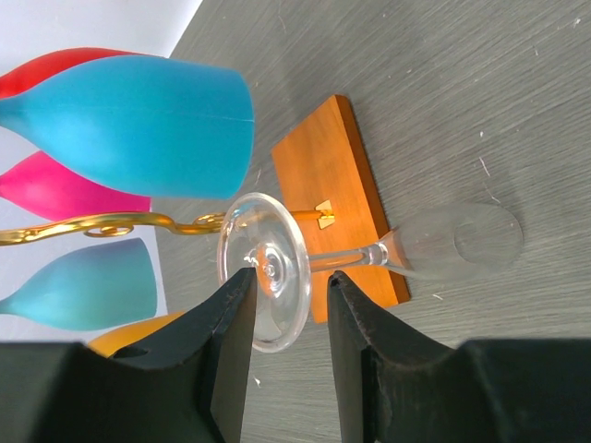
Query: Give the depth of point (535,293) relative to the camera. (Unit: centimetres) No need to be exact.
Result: 28
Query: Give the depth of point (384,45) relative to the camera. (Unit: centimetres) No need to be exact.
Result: 37
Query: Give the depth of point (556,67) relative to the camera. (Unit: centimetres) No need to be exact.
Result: 26
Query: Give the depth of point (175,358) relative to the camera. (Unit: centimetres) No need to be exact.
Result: 6
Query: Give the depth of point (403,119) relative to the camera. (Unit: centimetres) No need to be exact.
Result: 36
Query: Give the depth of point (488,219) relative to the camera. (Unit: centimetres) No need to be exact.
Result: 30
